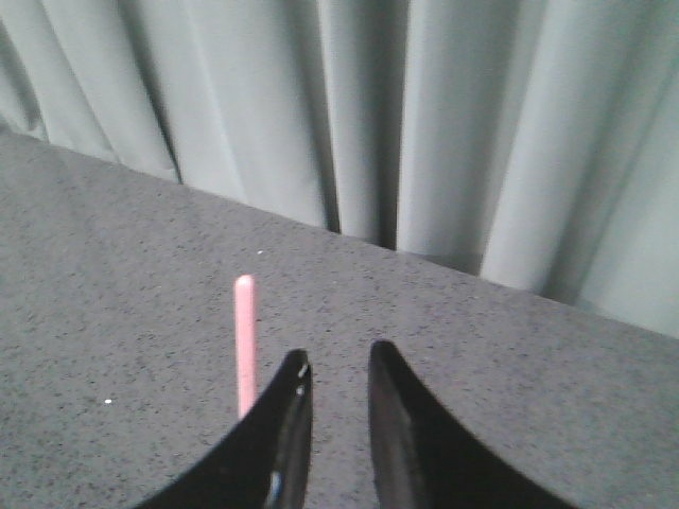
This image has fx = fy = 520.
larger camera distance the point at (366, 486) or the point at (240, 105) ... the point at (240, 105)
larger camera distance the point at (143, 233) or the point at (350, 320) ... the point at (143, 233)
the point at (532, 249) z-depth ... 43.4 centimetres
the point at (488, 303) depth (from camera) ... 44.5 centimetres
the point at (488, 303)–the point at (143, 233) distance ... 35.0 centimetres
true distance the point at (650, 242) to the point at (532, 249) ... 8.4 centimetres
